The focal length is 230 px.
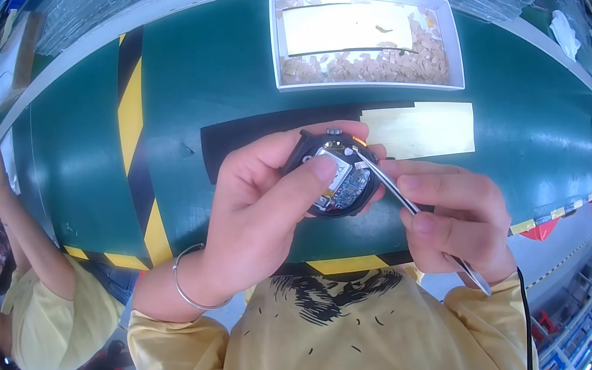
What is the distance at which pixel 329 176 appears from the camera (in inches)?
4.52

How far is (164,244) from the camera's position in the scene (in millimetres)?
238

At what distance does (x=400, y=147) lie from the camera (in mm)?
203

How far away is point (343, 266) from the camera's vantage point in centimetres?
23.8

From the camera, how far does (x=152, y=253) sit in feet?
0.80

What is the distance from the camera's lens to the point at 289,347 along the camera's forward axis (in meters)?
0.18

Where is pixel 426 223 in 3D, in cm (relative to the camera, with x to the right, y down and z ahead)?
(6.3, 1.9, 9.8)

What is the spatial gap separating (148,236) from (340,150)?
0.25m

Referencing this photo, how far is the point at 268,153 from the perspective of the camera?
0.12 metres

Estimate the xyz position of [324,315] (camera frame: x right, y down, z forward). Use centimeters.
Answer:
(2.9, 14.1, 22.1)

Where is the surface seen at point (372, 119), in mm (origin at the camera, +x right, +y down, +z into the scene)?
(70, -60, 197)

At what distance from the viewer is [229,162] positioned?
5.10 inches

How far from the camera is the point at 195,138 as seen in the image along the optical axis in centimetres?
20.4
